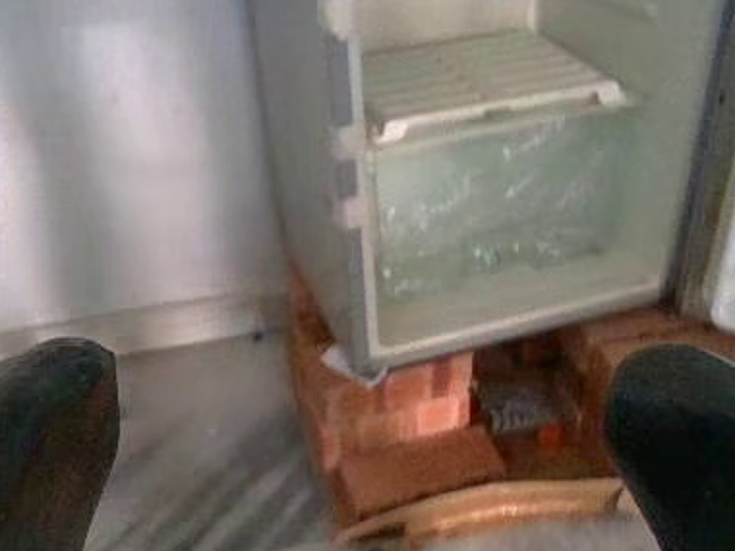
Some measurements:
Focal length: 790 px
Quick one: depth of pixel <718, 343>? 985 mm from the camera.
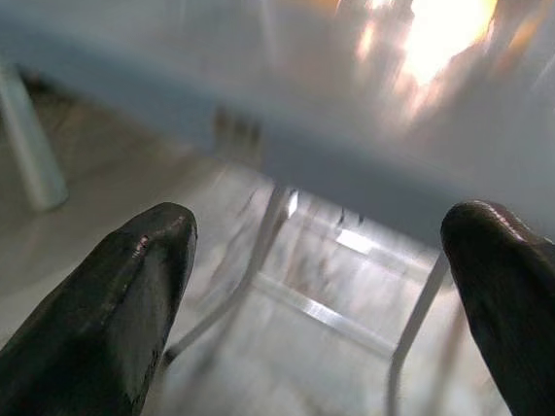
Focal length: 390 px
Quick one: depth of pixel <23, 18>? 237 mm from the camera.
